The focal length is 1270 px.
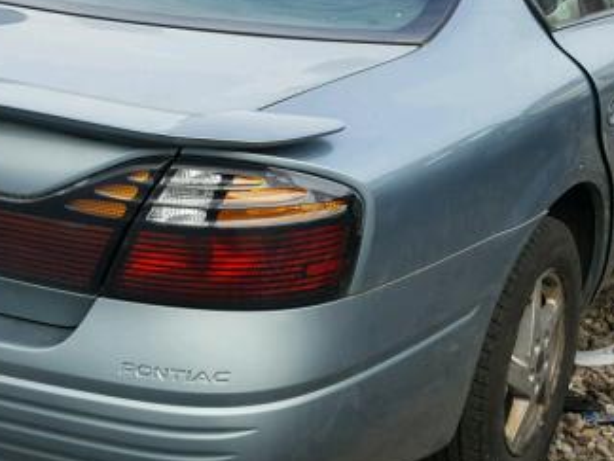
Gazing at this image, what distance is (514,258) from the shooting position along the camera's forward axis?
9.44ft

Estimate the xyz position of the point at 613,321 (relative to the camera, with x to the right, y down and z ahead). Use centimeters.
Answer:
(101, 30, 433)

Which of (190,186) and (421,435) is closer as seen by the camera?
(190,186)

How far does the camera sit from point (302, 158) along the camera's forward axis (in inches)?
90.2

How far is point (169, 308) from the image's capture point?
2287mm

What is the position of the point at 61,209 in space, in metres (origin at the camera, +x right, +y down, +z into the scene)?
(-0.45, -0.04, 2.29)

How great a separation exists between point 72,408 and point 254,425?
13.2 inches

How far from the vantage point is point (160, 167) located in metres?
2.25

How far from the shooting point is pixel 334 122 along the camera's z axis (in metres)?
2.33

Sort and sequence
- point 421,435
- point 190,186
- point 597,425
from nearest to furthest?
point 190,186
point 421,435
point 597,425

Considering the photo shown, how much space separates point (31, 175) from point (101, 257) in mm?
198

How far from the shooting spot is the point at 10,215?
233cm

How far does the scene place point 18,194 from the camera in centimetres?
230

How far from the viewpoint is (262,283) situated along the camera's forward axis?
2.28 meters

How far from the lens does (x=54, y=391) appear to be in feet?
7.62

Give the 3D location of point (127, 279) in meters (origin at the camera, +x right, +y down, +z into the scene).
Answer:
(-0.32, 0.09, 2.29)

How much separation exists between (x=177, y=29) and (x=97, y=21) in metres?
0.21

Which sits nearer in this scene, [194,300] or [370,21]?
[194,300]

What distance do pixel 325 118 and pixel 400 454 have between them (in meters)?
0.75

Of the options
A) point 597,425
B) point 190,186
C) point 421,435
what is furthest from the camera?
point 597,425

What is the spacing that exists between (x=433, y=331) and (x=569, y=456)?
108 cm

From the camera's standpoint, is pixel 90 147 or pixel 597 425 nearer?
pixel 90 147

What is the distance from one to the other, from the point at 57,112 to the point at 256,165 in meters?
0.37
